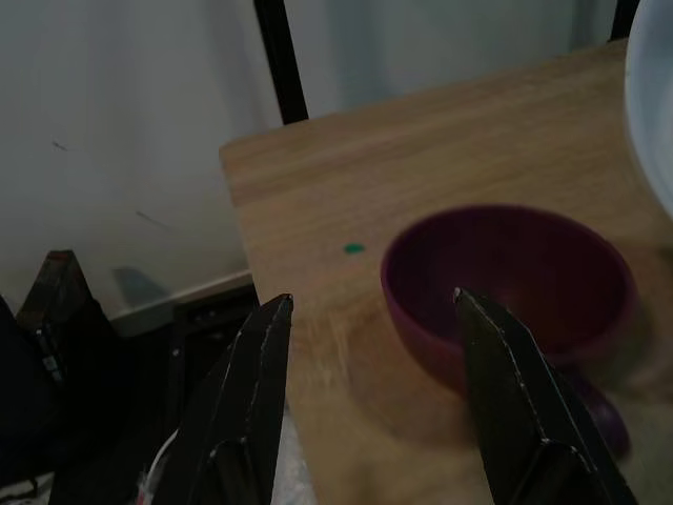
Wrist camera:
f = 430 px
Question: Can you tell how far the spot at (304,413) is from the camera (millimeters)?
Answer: ~214 mm

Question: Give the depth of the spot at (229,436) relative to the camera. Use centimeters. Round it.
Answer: ~7 cm

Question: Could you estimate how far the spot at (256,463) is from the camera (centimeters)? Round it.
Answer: ~7 cm

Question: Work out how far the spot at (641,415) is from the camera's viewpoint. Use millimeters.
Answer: ~191 mm

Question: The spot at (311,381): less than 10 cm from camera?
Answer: No

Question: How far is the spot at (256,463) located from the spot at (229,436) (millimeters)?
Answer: ~9 mm

